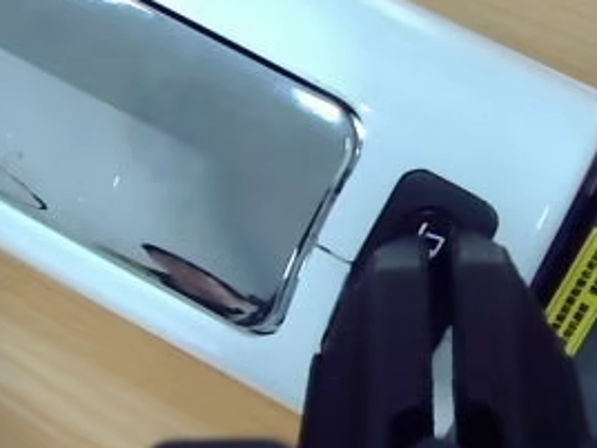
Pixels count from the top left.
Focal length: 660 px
| the machine seen at (150,143) range from camera (millimetres) | 141 |
| less depth (point (12,264) vs point (94,59)) | point (94,59) |
| closer: point (462,1) or point (10,32) | point (10,32) |
| point (177,79) distance to camera (millimetres) | 140 |
| point (571,47) camera depth (millimetres) | 310 |
| point (315,190) range from camera (millimetres) | 132 |
| the machine seen at (150,143) to point (462,1) straight line (millimetres) | 235 |
